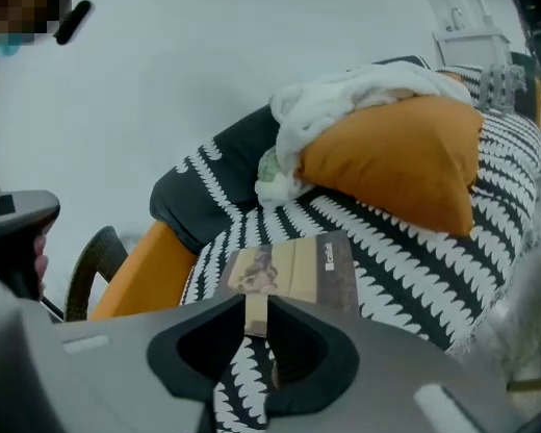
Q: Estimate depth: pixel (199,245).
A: about 0.539 metres
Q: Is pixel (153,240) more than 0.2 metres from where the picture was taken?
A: yes
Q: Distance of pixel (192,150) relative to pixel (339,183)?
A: about 0.507 metres
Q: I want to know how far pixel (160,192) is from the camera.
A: about 0.498 metres
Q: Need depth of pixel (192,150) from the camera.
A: about 0.518 metres
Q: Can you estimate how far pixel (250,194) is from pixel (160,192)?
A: about 0.334 metres
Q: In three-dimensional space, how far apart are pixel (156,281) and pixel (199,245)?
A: about 0.222 metres
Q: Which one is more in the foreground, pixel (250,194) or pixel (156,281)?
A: pixel (156,281)
